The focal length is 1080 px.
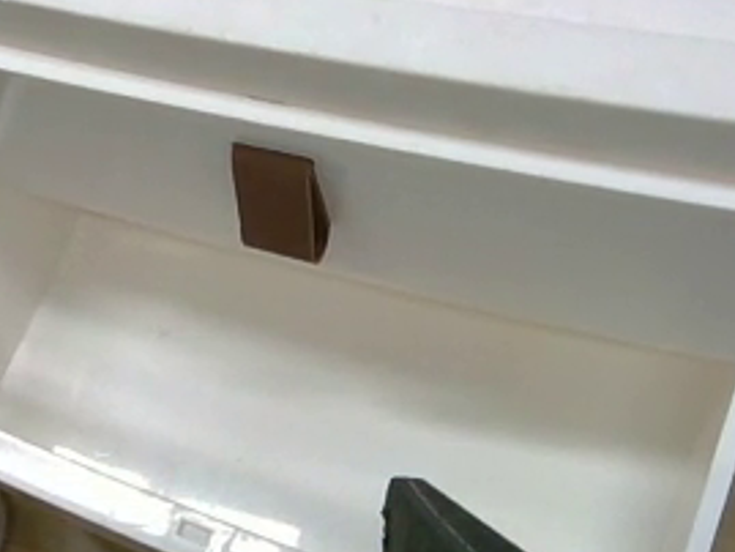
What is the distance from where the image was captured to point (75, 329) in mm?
380

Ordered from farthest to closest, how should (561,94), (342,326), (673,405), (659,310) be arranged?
(342,326) > (673,405) > (659,310) > (561,94)

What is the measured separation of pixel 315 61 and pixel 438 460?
16.4 cm

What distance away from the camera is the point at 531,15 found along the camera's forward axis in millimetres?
212

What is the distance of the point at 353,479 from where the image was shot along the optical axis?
34.6cm

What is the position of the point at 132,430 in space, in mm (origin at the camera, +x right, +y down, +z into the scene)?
(-81, 53, 362)

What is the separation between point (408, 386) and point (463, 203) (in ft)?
0.406

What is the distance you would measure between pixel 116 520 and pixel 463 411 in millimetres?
122

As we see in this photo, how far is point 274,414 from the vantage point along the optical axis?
359mm

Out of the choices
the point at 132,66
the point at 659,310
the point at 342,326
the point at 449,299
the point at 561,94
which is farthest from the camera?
the point at 342,326

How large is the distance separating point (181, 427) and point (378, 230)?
0.418 ft

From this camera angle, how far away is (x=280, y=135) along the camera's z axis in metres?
0.242

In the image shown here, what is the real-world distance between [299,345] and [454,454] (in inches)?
2.53

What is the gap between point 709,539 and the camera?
259mm

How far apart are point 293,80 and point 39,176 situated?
0.119m

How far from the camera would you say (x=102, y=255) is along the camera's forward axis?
1.288ft

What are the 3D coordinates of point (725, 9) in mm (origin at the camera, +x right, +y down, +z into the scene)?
(67, -50, 222)

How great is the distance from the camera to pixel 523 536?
1.094 ft

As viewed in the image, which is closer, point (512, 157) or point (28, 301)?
point (512, 157)

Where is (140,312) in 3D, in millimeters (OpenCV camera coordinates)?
(-82, 13, 380)

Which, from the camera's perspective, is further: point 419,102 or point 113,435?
point 113,435

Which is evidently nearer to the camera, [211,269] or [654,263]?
[654,263]

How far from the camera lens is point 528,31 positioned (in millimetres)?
211
